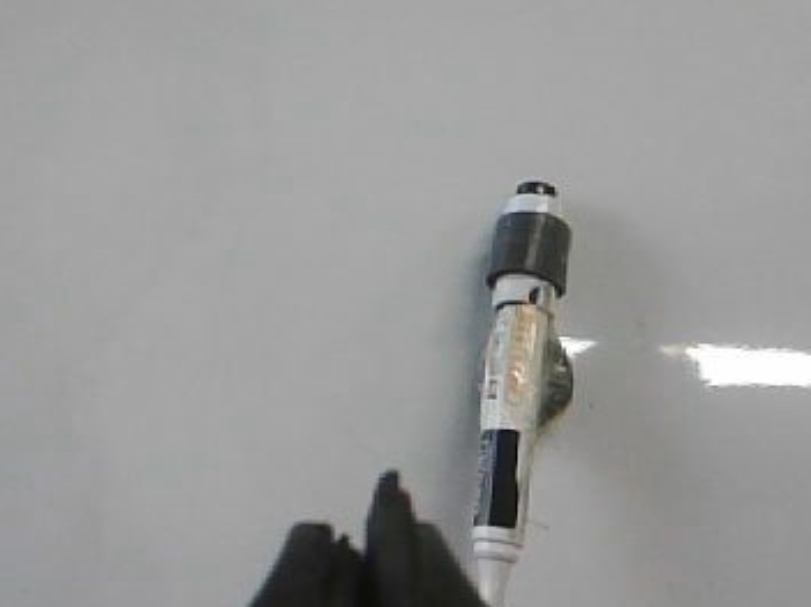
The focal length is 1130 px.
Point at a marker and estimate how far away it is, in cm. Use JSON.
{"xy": [518, 402], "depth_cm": 32.9}
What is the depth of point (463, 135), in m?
0.368
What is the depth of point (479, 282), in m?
0.362
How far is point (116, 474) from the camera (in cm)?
36.5
